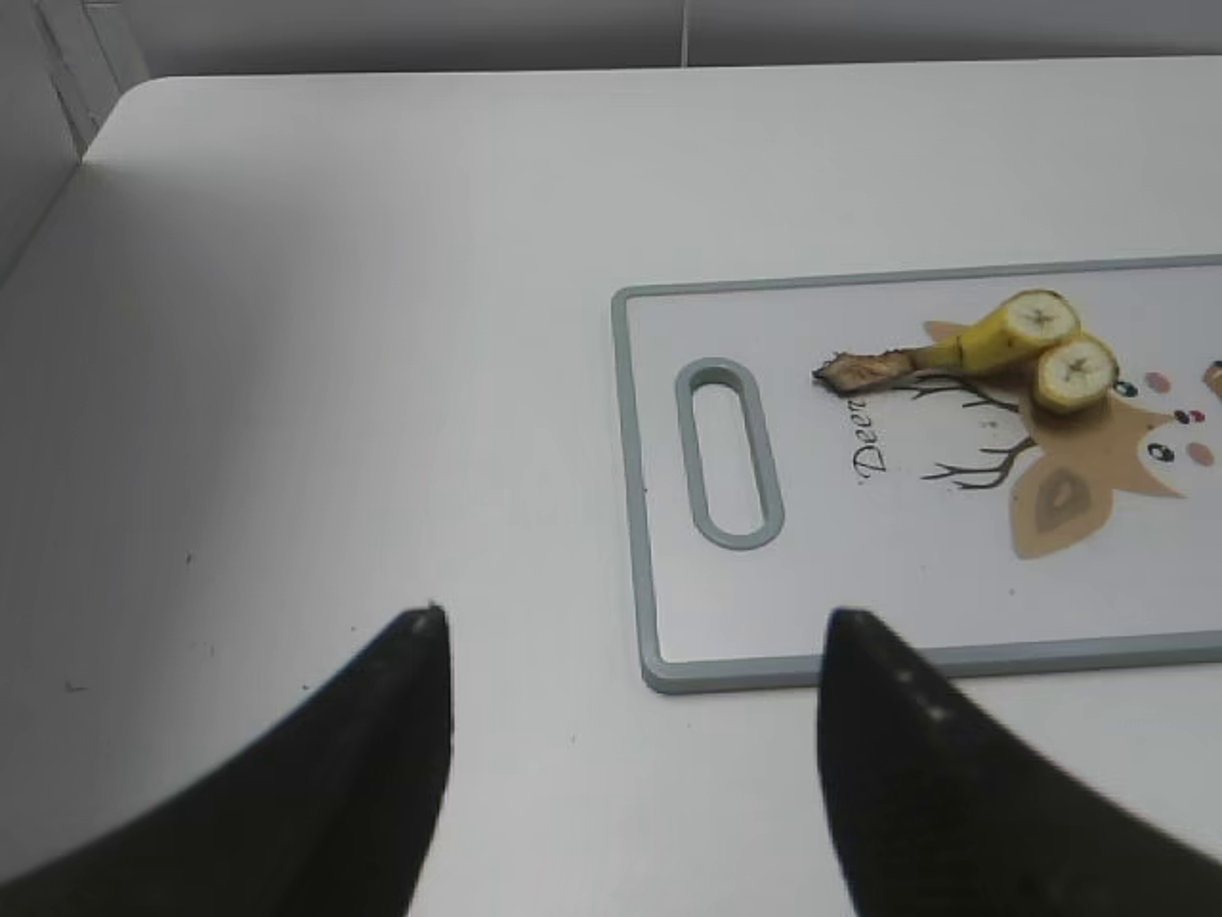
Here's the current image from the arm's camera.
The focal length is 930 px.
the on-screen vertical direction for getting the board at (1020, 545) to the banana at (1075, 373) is up
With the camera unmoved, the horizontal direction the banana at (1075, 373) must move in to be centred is left.
